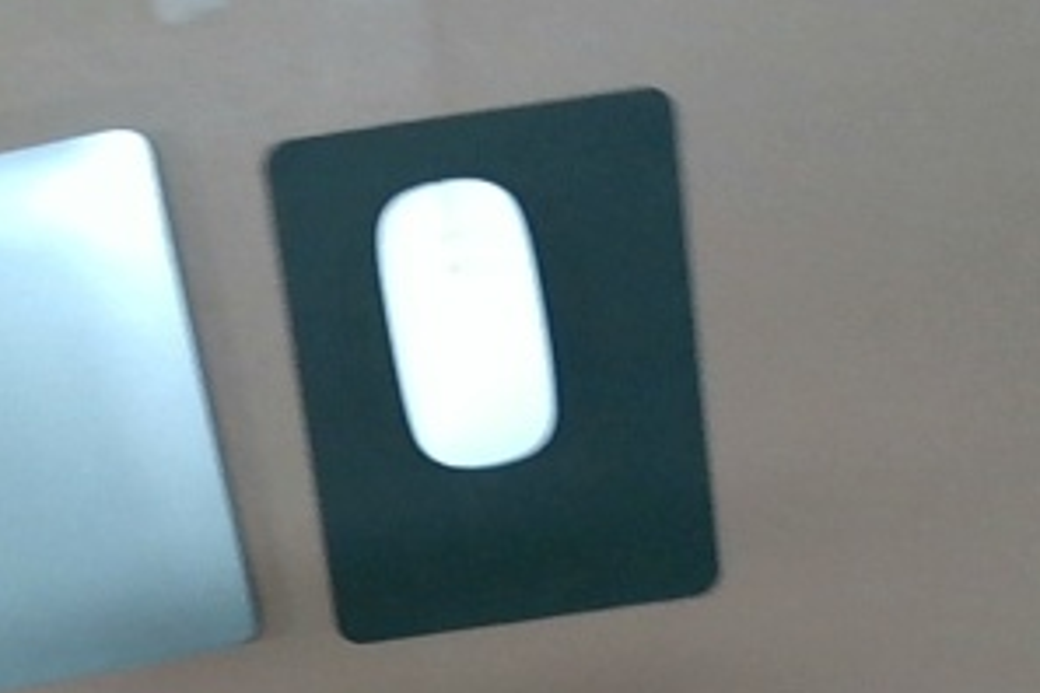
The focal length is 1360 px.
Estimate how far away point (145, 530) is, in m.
0.56
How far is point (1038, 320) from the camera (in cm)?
55.0
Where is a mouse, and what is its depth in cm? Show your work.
Location: (460, 274)
Opposite edges: (443, 179), (491, 466)
Size in pixels = √((491 - 443)² + (466 - 179)²) = 291 px
Physical size ≈ 11.6 cm
Depth = focal length × physical size / size in pixels = 1360 × 11.6 / 291 = 54.2 cm
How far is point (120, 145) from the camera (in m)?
0.52
